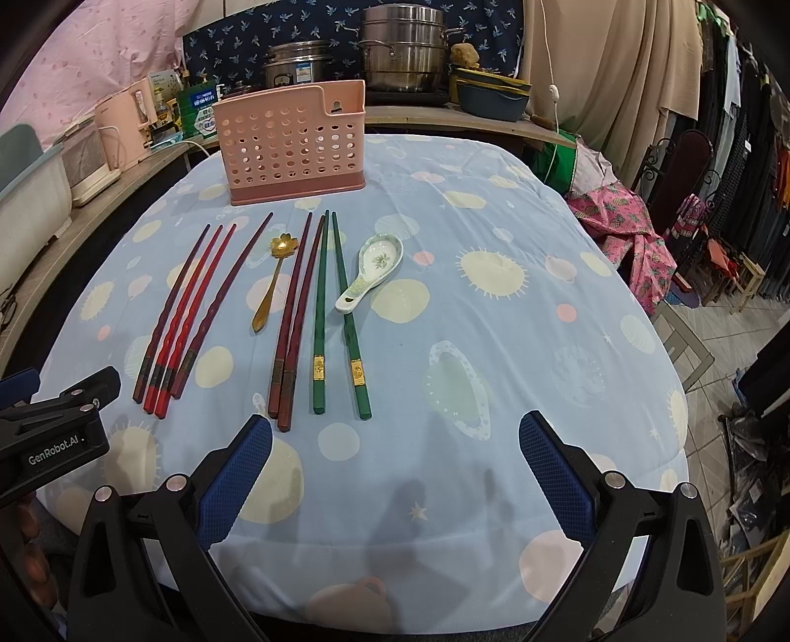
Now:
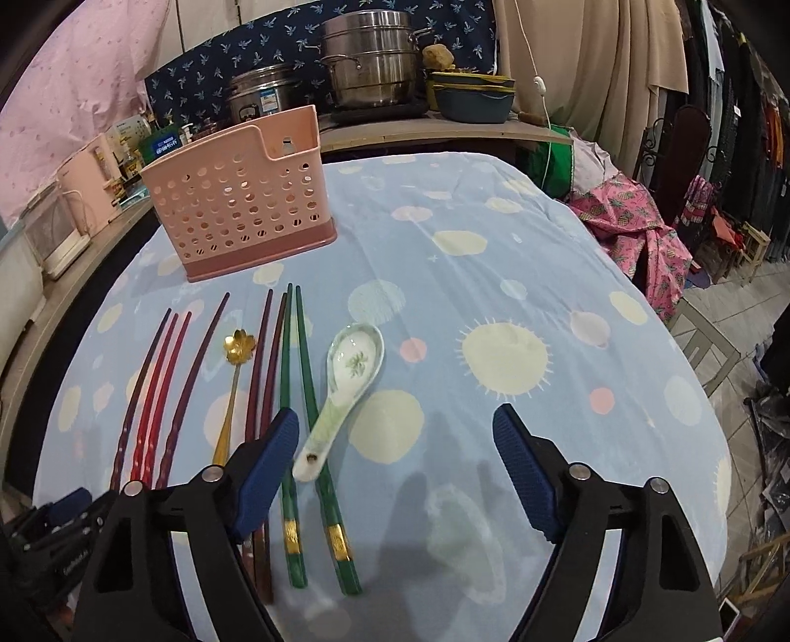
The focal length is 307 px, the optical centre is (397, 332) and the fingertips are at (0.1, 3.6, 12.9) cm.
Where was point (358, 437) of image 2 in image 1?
[378, 305]
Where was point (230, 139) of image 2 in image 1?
[297, 93]
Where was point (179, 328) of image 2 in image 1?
[225, 235]
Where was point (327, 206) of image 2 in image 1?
[362, 160]
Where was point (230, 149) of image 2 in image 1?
[296, 101]
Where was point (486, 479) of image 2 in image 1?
[474, 342]
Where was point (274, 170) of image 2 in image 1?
[328, 123]
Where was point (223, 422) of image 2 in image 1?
[265, 295]
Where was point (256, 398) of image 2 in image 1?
[297, 278]
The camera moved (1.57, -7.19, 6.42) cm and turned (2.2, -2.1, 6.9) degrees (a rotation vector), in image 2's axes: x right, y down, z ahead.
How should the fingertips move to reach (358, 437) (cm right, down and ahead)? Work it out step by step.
Match in image 1: (378, 305)
Lens distortion: small
Without the rotation = (378, 305) rotated by (-2.2, 2.1, -6.9) degrees = (387, 319)
Shift in y = 319 - 437 = -118 px
Pixels from centre = 319 - 332 = -13 px
Depth = (focal length * move down - pixels from centre * move ahead) / shift = (307 * (-7.19) - (-13) * 6.42) / (-118) = (-2207.33 - (-83.46)) / (-118) = -2123.87 / (-118) = 18.0 cm
Right of the camera ~ -2.4 cm
Down from the camera ~ 6.5 cm
From the fingertips = (right, down, depth) - fingertips = (-2.4, 6.5, 18.0) - (0.1, 3.6, 12.9) = (-2.5, 2.9, 5.1) cm
Between the fingers? no
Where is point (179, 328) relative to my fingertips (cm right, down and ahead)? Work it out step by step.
Match in image 1: (225, 235)
Lens distortion: too large to triangulate
Depth ~ 24.4 cm
Right of the camera ~ -21.1 cm
Down from the camera ~ -0.3 cm
From the fingertips = (right, down, depth) - fingertips = (-21.1, -0.3, 24.4) - (0.1, 3.6, 12.9) = (-21.2, -3.9, 11.5) cm
Between the fingers? no
